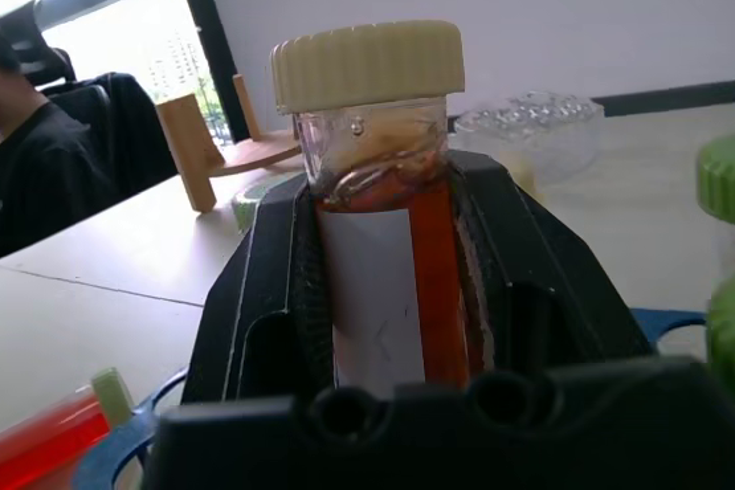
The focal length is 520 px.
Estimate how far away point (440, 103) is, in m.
0.09
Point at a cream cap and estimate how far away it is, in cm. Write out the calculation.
Position in the image: (346, 66)
Opposite edges: (272, 75), (460, 53)
Apparent span = √((460 - 272)² + (75 - 53)²) = 189 px
Real span ≈ 3.0 cm
Distance = focal length × real span / apparent span = 520 × 3.0 / 189 = 8.3 cm
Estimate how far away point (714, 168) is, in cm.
10.3
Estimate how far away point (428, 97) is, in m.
0.08
